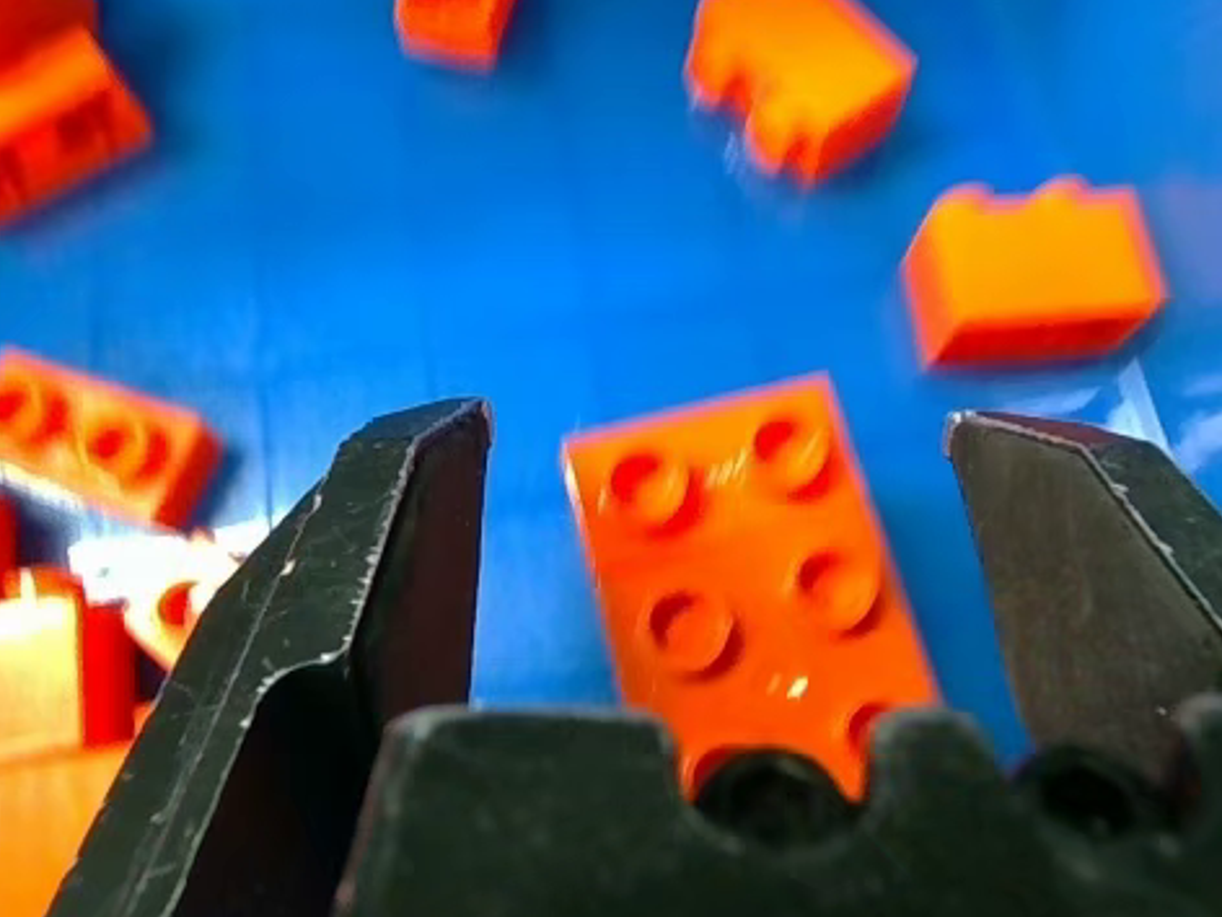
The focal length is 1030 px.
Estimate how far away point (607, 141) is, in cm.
15.7
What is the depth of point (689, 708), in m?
0.10
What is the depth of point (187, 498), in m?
0.13
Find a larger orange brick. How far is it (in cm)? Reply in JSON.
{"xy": [741, 568], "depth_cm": 10.2}
